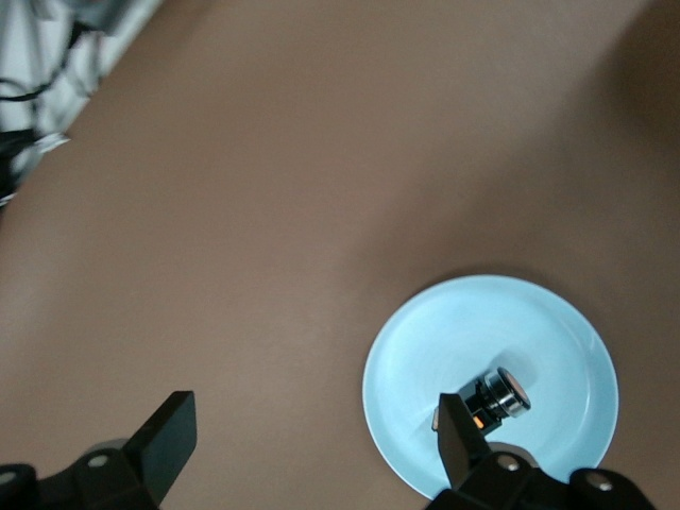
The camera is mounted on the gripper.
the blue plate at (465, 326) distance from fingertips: 7.2 inches.
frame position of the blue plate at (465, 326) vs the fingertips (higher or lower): Higher.
